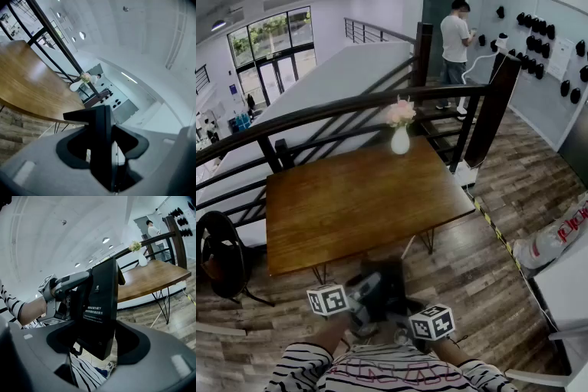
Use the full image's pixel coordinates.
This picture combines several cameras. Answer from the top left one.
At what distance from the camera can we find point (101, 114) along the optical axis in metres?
0.091

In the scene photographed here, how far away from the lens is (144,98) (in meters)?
3.252

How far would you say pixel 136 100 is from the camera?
345.0 cm

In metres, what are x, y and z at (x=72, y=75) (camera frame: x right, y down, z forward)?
(-1.199, -1.037, 2.457)

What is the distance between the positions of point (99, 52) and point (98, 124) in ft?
12.958

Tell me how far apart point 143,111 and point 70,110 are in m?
4.117

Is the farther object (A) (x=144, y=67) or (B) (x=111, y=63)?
(B) (x=111, y=63)

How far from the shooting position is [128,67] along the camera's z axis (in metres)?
1.848

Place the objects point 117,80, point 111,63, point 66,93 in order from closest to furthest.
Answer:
1. point 66,93
2. point 111,63
3. point 117,80

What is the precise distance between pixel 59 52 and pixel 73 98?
2091 mm

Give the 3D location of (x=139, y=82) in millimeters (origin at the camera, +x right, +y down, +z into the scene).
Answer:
(1408, -537, 1650)

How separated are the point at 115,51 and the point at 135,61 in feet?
4.156

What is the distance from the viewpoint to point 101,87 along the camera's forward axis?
15.267ft

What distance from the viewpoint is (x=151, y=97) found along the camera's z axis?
3.044 metres

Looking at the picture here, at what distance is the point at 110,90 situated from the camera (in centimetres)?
440.5

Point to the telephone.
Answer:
(102, 145)

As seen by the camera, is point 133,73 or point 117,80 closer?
point 133,73

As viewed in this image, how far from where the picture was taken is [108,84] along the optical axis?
4.510 meters
